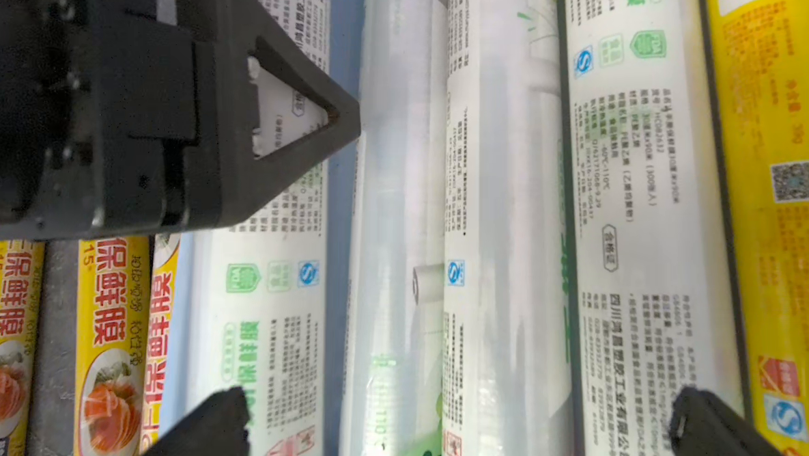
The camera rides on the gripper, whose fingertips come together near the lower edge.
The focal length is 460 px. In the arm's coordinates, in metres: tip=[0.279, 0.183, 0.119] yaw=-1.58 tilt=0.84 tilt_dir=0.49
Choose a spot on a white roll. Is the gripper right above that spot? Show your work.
White roll: at (504, 301)
Going straight down, the gripper lands at: (548, 375)
Gap right in the picture: about -0.012 m
Gap up in the picture: about 0.022 m
Picture right, in the arm's axes = (cos(yaw), sin(yaw)) = (cos(-1.58), sin(-1.58)) = (-0.009, -1.000)
Picture up, in the arm's axes = (-sin(yaw), cos(yaw)) = (1.000, -0.009)
Move = gap right * picture right + gap up * picture up = -0.012 * (-0.009, -1.000) + 0.022 * (1.000, -0.009) = (0.022, 0.012) m
New position = tip + move = (0.279, 0.183) + (0.022, 0.012) = (0.301, 0.195) m
Length of the move = sqrt(0.022^2 + 0.012^2) = 0.025 m
Lined up (within 0.02 m)? 0.025 >= 0.02, so no
